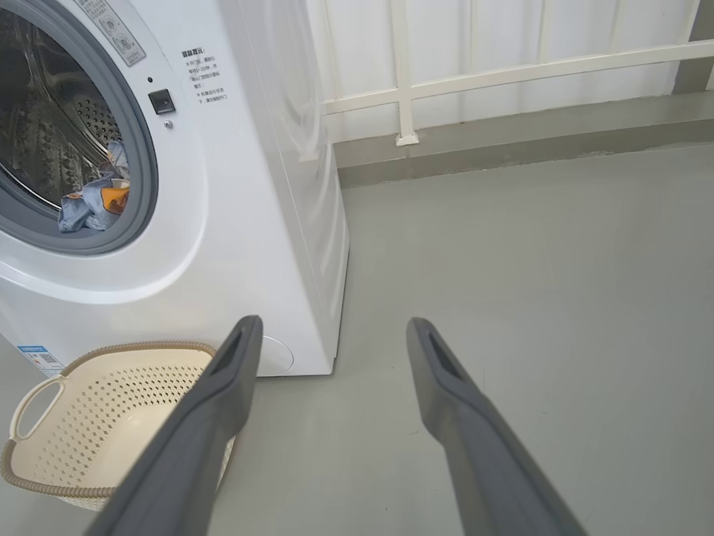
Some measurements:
What's the as-the-crow-flies distance from point (175, 230) to point (381, 113)? I need it in inches. Leave out the unit. 34.3
What's the camera's distance to point (368, 272)? I need it in inches. Leave out the unit. 30.3
Estimate how far point (631, 447) lies from point (78, 203) in the physical scene. I need it in inches. Leave out the unit. 30.3
depth from camera for point (175, 230)
I need it in inches. Leave out the unit. 16.8
Estimate how far point (368, 272) lies from point (663, 311) in the physical scene. I need it in inches. Leave out the unit. 19.0
In terms of distance from the camera, by what margin does point (663, 311) exceed point (78, 203)? I need it in inches. Leave out the unit. 3.8
